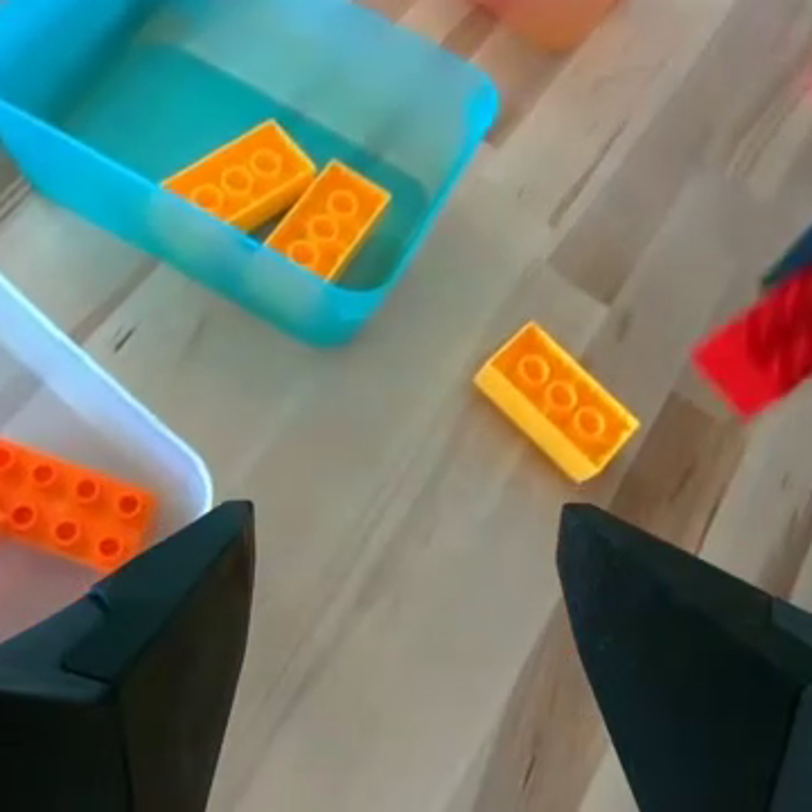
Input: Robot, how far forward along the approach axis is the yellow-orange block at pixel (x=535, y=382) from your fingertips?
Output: I'd say 200 millimeters.
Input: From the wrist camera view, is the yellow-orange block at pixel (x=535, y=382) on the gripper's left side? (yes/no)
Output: no
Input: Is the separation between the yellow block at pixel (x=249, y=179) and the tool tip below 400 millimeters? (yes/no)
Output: yes
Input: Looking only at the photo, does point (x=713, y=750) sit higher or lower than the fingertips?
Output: Point (x=713, y=750) is lower in the photo.
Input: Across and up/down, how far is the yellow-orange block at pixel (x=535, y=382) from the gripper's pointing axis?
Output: It's 67 millimeters to the right and 38 millimeters down in the gripper's frame.
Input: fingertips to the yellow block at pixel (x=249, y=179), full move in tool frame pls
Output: In the end effector's own frame, reaching the yellow block at pixel (x=249, y=179) takes a move of 56 millimeters to the left, 42 millimeters up and 239 millimeters forward.
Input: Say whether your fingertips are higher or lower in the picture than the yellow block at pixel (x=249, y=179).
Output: In the picture, the fingertips appear lower than the yellow block at pixel (x=249, y=179).
